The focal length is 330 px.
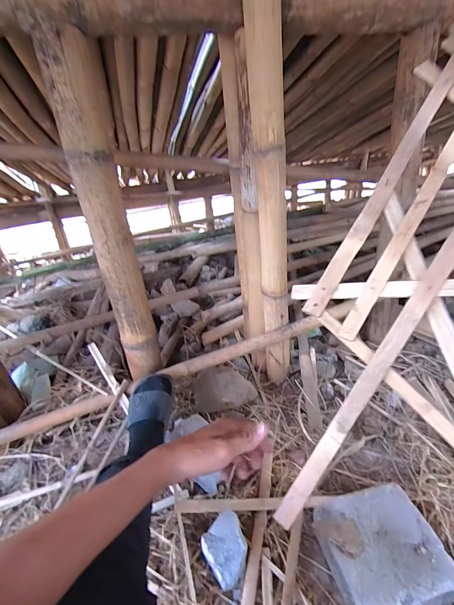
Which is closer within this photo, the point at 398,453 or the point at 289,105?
the point at 398,453

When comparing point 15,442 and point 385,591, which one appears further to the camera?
point 15,442

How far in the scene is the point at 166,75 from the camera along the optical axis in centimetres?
118.8

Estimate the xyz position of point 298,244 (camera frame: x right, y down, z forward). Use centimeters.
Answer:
(44.6, -36.4, 204.5)

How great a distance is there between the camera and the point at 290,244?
6.609 feet

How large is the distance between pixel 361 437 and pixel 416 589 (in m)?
0.37

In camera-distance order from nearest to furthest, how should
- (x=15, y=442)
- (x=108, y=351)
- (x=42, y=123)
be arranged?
(x=15, y=442) → (x=108, y=351) → (x=42, y=123)

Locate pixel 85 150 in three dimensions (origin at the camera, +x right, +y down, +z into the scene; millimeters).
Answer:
(-322, -346, 747)

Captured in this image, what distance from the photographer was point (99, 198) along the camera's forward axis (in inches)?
32.07

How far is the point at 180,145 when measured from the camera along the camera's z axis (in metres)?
2.15

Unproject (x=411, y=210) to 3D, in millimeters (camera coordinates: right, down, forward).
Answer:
(252, -125, 445)

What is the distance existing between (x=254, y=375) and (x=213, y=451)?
831 millimetres

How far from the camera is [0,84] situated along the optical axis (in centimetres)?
114.2

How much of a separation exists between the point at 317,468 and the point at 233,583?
0.45 metres

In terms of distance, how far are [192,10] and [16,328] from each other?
1531 millimetres

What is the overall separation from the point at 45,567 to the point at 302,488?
0.27 metres

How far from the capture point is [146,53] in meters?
1.01

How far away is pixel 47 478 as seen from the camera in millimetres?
905

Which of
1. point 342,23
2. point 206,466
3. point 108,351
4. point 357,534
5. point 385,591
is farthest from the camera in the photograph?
point 108,351

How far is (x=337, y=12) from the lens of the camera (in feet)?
2.63

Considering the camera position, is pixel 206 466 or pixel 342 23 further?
pixel 342 23

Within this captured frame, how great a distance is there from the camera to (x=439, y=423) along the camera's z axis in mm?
366

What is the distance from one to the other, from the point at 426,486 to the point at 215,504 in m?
0.49
